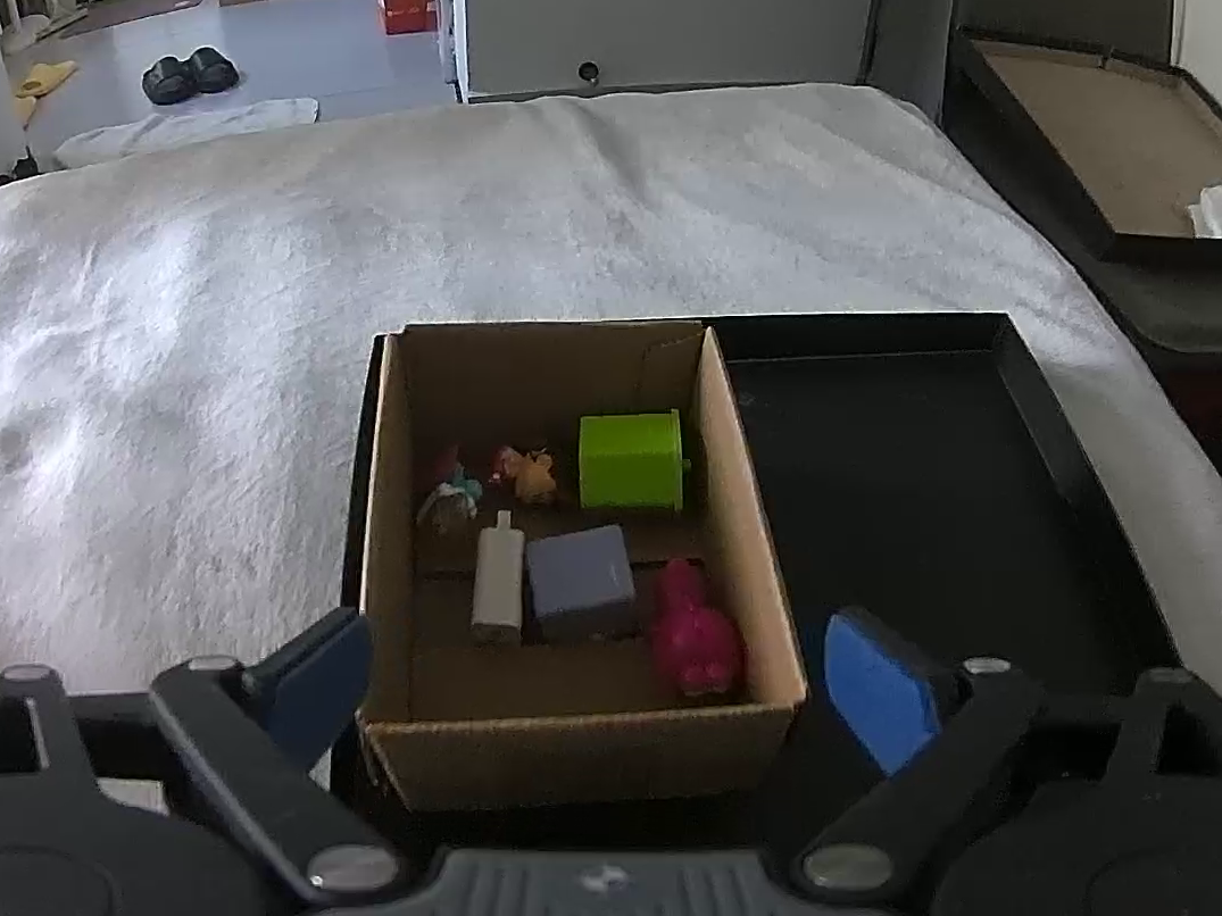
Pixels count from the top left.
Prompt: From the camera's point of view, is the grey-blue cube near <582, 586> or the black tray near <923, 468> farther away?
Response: black tray

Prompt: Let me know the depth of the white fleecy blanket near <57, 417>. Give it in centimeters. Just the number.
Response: 46.7

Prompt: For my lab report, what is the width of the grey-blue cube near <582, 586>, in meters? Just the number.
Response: 0.043

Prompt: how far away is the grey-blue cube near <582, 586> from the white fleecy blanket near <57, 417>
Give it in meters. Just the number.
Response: 0.371

